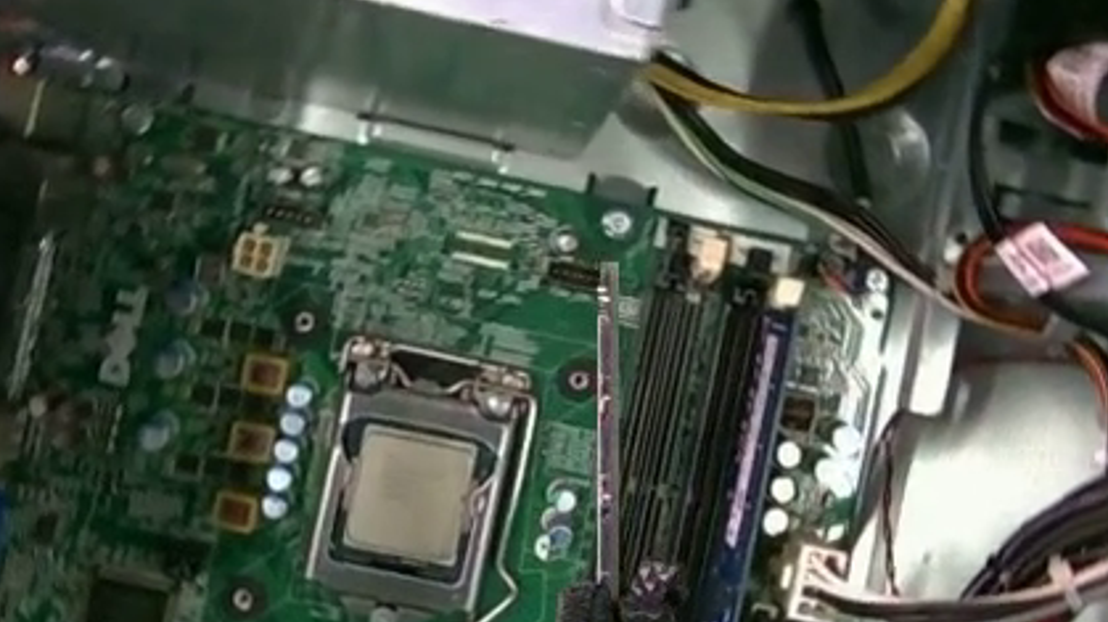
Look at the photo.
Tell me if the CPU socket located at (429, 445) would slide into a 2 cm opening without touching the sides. nope
